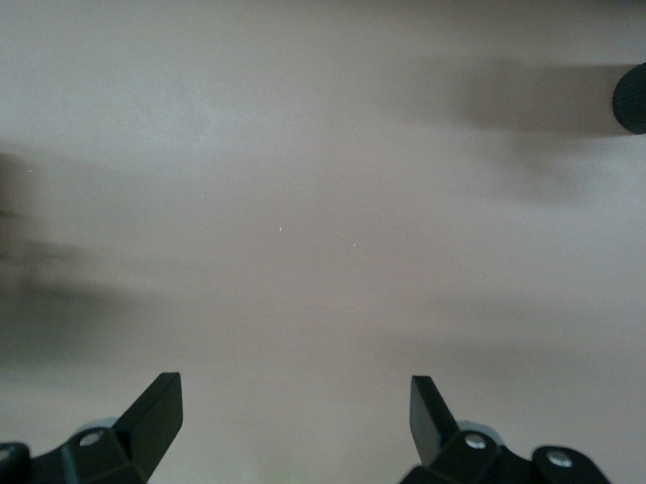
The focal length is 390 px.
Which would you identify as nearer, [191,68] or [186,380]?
[191,68]

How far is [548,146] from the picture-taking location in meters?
0.56

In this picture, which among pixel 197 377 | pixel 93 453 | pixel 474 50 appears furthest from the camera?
pixel 197 377

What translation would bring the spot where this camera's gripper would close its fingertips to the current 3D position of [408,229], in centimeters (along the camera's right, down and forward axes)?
(13.6, -8.1, 42.8)

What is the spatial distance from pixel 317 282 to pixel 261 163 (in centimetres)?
20.1

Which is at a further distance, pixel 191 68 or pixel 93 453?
pixel 191 68

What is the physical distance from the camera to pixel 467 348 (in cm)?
61.4

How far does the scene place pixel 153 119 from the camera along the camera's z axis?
589 millimetres

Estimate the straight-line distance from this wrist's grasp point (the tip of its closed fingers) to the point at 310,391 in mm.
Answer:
512

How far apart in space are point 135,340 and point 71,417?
19.5 cm

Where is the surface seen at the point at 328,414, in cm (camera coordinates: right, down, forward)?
(0.5, 28.5, 64.6)

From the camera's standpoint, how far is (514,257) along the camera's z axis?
0.59 m

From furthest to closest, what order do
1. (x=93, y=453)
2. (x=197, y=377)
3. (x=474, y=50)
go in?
(x=197, y=377), (x=474, y=50), (x=93, y=453)

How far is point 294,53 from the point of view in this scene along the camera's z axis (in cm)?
56.3

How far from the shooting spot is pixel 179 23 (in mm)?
566

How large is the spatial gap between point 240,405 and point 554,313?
525 mm

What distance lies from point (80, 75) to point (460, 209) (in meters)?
0.61

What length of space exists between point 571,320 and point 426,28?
0.49 metres

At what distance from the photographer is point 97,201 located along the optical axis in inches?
24.16

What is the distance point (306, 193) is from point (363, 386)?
1.068 ft

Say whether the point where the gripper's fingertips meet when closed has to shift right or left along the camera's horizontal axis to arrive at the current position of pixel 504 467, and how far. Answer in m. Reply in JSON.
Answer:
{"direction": "right", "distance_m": 0.057}

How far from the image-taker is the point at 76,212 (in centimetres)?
61.9

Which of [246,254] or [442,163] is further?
[246,254]

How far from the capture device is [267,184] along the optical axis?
23.39 inches

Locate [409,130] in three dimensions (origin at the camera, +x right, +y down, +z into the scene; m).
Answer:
(0.122, -0.165, 0.570)

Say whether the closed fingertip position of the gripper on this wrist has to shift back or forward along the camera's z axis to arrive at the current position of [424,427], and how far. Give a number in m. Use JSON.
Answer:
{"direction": "back", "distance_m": 0.033}

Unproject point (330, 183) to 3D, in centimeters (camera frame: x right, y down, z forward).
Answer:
(0.7, -9.1, 58.8)
